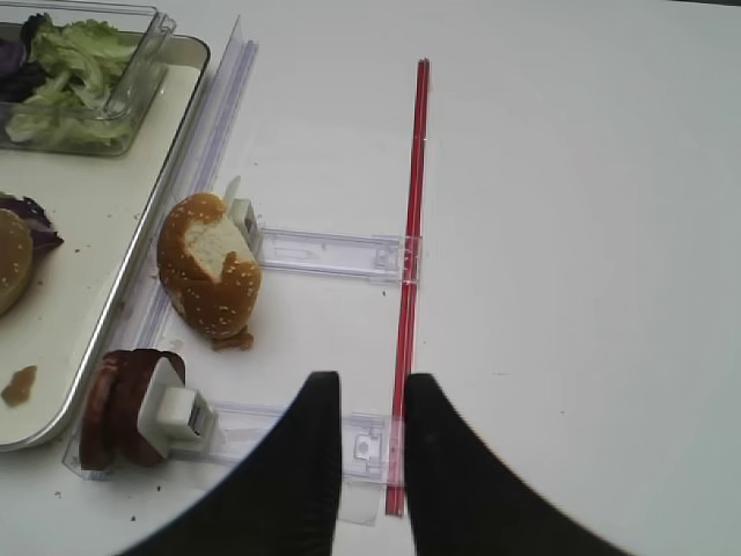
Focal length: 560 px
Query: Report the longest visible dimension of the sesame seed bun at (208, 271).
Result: ~9.8 centimetres
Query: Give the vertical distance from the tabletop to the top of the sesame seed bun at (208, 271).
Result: ~6.8 centimetres
